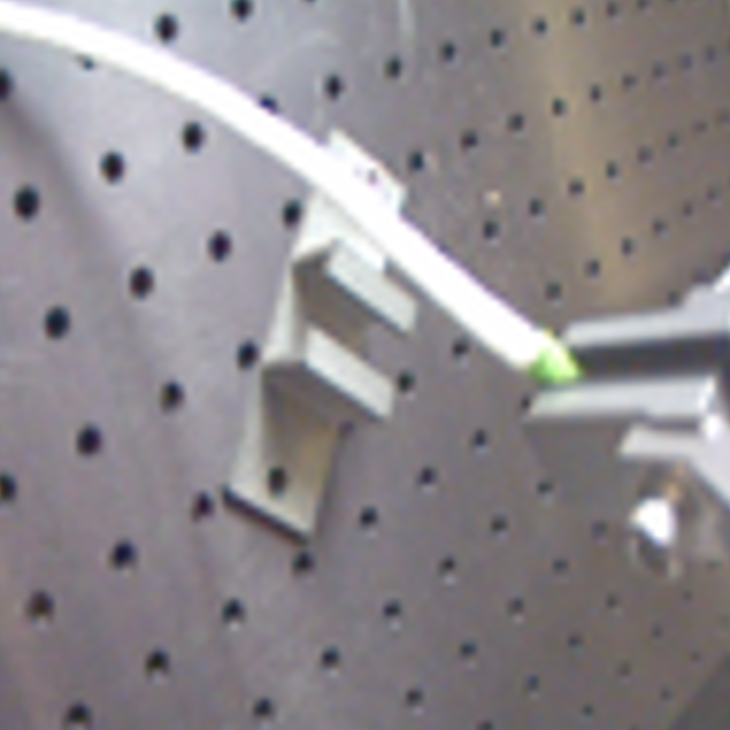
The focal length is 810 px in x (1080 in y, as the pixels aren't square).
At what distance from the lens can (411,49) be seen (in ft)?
0.874

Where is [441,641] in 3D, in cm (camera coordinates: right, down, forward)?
(2.6, 7.0, 26.6)

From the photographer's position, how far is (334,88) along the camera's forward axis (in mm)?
257

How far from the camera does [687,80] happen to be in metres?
0.358

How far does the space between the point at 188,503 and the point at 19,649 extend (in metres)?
0.056

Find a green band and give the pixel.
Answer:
(557,365)

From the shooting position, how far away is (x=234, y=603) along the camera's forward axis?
0.761 ft

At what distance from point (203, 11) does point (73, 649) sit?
13.9cm

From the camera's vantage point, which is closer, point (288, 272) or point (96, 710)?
point (96, 710)

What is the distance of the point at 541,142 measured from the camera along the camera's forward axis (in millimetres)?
299

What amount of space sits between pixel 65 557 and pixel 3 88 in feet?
0.324

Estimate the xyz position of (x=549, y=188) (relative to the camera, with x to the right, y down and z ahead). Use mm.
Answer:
(70, -51, 301)

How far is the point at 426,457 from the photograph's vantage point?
26.5cm

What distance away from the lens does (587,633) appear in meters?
0.307

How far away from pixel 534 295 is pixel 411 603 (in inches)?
3.85

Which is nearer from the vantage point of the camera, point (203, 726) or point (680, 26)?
point (203, 726)

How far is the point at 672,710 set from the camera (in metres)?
0.339

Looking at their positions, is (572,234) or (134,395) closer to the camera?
(134,395)
